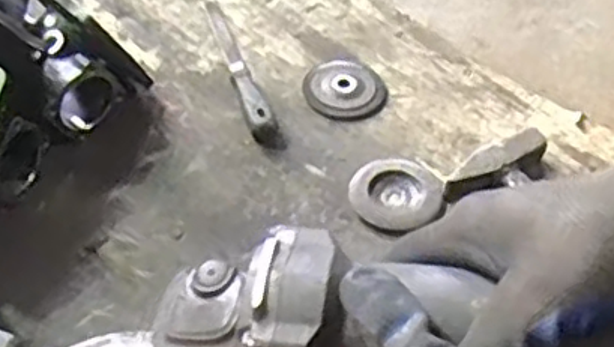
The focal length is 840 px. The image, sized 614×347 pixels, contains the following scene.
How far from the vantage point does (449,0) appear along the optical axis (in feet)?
4.59

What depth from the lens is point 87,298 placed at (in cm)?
79.3

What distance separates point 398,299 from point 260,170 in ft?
1.97

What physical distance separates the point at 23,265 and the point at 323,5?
0.53 metres

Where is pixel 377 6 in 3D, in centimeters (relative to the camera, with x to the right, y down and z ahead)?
(9.5, -22.4, 112.6)

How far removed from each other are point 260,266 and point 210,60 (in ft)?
2.34

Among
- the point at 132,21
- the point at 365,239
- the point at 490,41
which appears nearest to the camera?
the point at 365,239

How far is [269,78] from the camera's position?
1.02 meters

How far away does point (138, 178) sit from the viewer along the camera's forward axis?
903 mm

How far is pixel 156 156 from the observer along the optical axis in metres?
0.93

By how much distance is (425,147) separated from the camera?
0.95 meters

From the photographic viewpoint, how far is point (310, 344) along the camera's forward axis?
0.34 meters

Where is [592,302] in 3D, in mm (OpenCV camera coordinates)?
(104, 47, 305)

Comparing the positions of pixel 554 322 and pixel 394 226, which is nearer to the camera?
pixel 554 322

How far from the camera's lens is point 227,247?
0.84 m

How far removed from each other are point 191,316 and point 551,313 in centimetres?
15.8

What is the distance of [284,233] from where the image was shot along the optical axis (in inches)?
14.55

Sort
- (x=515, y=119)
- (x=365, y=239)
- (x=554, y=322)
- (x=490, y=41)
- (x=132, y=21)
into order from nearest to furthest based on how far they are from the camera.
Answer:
1. (x=554, y=322)
2. (x=365, y=239)
3. (x=515, y=119)
4. (x=132, y=21)
5. (x=490, y=41)

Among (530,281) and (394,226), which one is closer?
(530,281)

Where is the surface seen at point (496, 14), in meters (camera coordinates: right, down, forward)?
(0.313, -0.263, 1.380)

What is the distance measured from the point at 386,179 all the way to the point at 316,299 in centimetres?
56.9

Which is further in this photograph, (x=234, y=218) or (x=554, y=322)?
(x=234, y=218)

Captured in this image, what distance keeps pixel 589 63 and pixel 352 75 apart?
0.47 meters
